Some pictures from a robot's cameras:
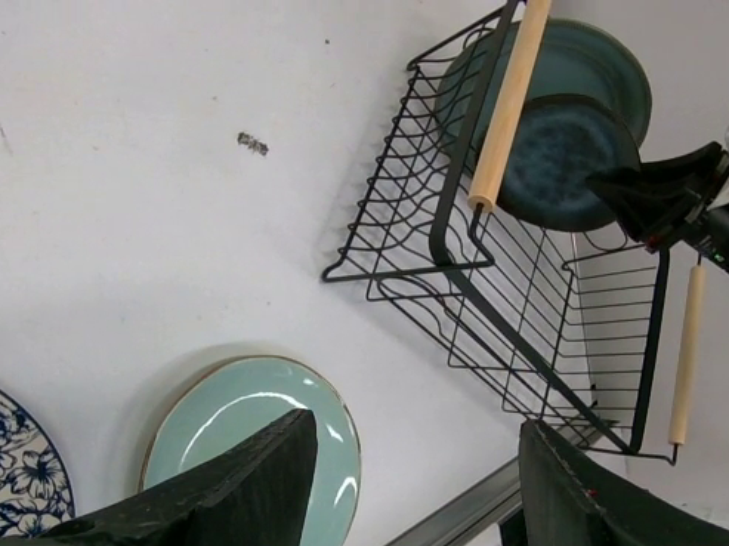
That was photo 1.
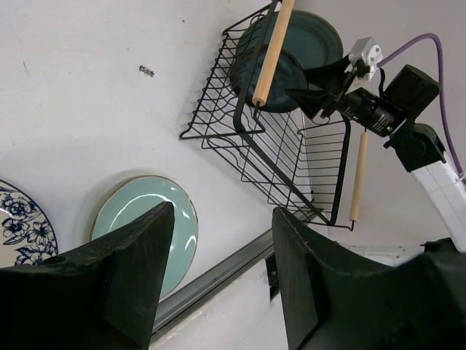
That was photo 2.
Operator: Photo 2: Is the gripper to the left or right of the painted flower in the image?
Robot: right
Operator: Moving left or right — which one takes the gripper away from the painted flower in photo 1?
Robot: right
